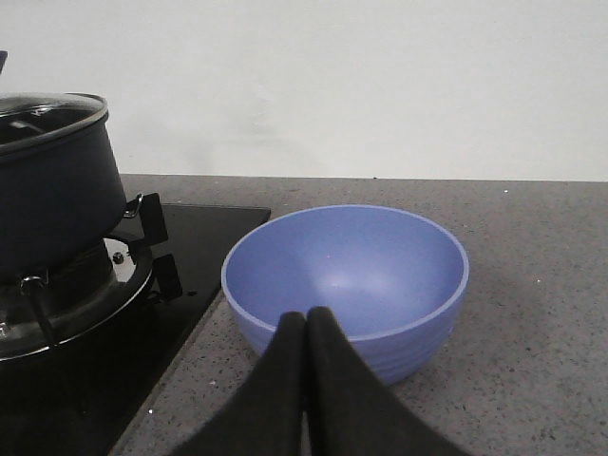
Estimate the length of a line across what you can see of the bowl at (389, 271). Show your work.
Physical size ≈ 14.2 cm
Opposite edges: (226, 257), (457, 312)
Size in pixels = sqrt((457 - 226)^2 + (312 - 257)^2) = 237 px
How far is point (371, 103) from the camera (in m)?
0.544
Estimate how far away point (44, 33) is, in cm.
58.6
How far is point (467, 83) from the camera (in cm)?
51.2
